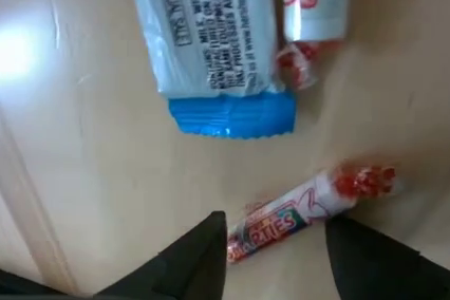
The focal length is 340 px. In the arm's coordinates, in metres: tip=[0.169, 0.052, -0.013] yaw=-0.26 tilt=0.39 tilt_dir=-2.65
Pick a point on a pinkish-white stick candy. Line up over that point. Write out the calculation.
Pinkish-white stick candy: pixel (306, 210)
Going straight down, the gripper lands at: (279, 225)
Error right in the image ~ 0.008 m
Error up in the image ~ 0.010 m
Image right, in the arm's axes = (cos(yaw), sin(yaw)) = (cos(-0.26), sin(-0.26)) = (0.966, -0.257)
Image up, in the arm's axes = (-sin(yaw), cos(yaw)) = (0.257, 0.966)
Move = error right * image right + error up * image up = 0.008 * (0.966, -0.257) + 0.010 * (0.257, 0.966) = (0.010, 0.008) m
Target = tip + move = (0.169, 0.052) + (0.010, 0.008) = (0.179, 0.060) m
Length of the move = sqrt(0.010**2 + 0.008**2) = 0.013 m
Lined up before the move (within 0.02 m)? 0.013 < 0.02, so yes
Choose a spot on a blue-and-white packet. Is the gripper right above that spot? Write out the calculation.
Blue-and-white packet: pixel (213, 45)
Going straight down, the gripper lands at: (279, 225)
Error right in the image ~ -0.013 m
Error up in the image ~ 0.058 m
Image right, in the arm's axes = (cos(yaw), sin(yaw)) = (cos(-0.26), sin(-0.26)) = (0.966, -0.257)
Image up, in the arm's axes = (-sin(yaw), cos(yaw)) = (0.257, 0.966)
Move = error right * image right + error up * image up = -0.013 * (0.966, -0.257) + 0.058 * (0.257, 0.966) = (0.002, 0.059) m
Target = tip + move = (0.169, 0.052) + (0.002, 0.059) = (0.171, 0.111) m
Length of the move = sqrt(0.002**2 + 0.059**2) = 0.059 m
Lined up (within 0.02 m)? 0.059 >= 0.02, so no
